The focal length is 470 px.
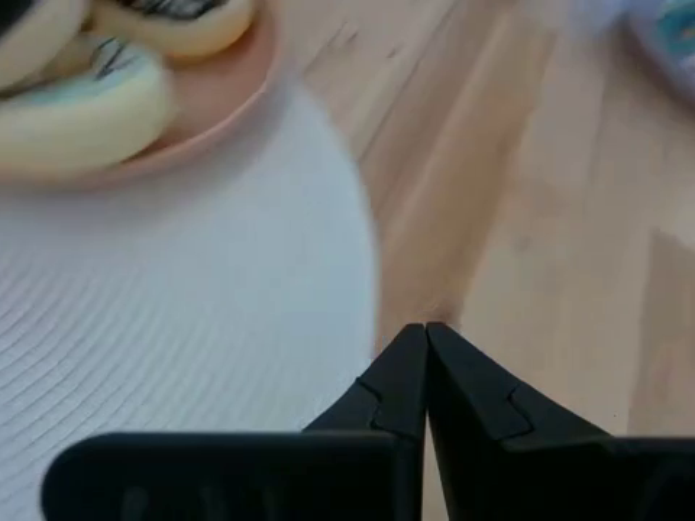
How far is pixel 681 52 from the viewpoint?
30.7 centimetres

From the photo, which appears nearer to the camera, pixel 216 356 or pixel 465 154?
pixel 216 356

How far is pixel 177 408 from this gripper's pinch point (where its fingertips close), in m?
0.107

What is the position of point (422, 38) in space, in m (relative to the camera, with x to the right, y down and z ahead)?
(0.049, -0.144, 0.301)

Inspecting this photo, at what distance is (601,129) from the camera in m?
0.287

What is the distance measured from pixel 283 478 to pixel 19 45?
0.613 ft

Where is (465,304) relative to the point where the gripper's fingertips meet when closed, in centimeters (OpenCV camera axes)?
(3.5, 0.0, 10.4)

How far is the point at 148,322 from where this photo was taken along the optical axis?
0.607ft

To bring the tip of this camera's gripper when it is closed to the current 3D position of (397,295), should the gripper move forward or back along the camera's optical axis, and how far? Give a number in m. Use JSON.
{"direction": "forward", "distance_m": 0.101}

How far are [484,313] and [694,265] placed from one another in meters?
0.136

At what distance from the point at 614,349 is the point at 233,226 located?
0.608 feet

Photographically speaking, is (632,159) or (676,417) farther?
(632,159)

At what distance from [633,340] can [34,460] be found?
0.813ft

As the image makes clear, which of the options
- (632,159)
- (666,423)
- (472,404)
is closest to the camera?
(472,404)

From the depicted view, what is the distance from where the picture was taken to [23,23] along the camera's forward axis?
0.162m

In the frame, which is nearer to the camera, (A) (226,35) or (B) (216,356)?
(B) (216,356)

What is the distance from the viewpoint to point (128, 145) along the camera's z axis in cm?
17.3

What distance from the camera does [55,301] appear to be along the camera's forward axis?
18.4cm

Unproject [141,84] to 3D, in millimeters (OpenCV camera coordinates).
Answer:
(-76, -65, 180)

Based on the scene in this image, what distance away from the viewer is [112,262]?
0.639 feet

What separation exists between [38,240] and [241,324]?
0.285 ft

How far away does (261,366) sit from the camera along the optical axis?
0.601 feet

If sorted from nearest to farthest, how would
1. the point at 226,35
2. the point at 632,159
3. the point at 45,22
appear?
the point at 45,22, the point at 226,35, the point at 632,159

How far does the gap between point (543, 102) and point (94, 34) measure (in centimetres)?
24.8

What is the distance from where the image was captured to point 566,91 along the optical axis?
0.300 m

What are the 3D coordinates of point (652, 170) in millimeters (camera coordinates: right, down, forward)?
(190, -56, 277)

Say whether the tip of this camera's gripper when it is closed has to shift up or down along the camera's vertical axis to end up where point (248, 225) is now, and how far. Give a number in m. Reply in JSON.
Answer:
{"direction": "up", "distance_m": 0.036}
